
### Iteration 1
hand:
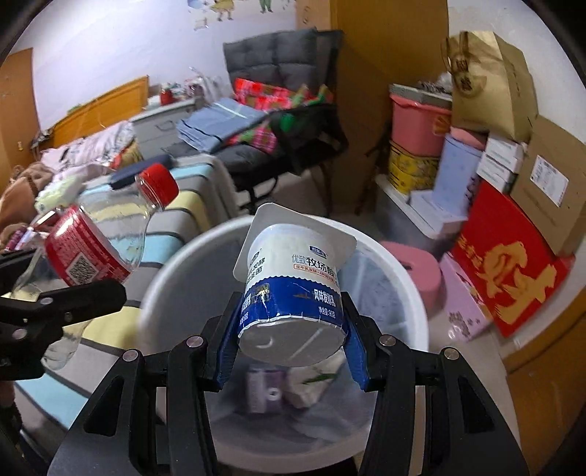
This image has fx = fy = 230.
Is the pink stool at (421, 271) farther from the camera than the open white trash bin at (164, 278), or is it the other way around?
The pink stool

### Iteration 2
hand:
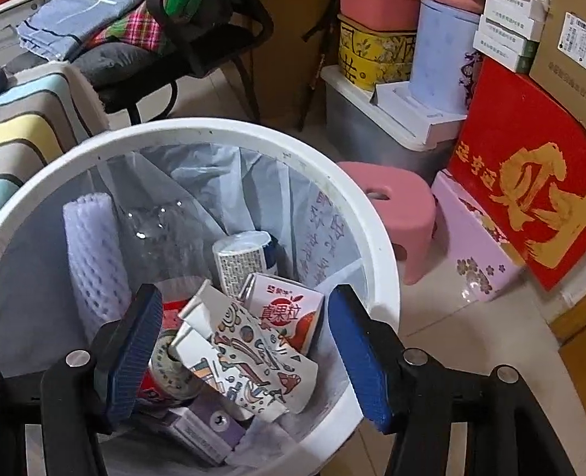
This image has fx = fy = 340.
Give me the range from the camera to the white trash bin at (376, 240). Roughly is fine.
Approx. 16 cm
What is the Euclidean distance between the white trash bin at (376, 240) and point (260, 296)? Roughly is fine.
Approx. 8 cm
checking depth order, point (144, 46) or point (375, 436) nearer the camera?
Point (144, 46)
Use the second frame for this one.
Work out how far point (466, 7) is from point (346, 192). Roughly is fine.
Approx. 65 cm
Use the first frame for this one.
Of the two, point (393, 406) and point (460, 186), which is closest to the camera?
Point (393, 406)
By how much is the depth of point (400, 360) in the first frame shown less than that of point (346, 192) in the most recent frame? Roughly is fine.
12 cm
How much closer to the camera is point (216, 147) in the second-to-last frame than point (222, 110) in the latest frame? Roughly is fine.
59 cm
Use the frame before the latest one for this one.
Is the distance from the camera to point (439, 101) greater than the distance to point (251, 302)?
Yes
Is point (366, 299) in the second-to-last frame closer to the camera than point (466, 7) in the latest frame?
Yes
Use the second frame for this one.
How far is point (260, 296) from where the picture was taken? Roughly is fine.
Approx. 21 cm
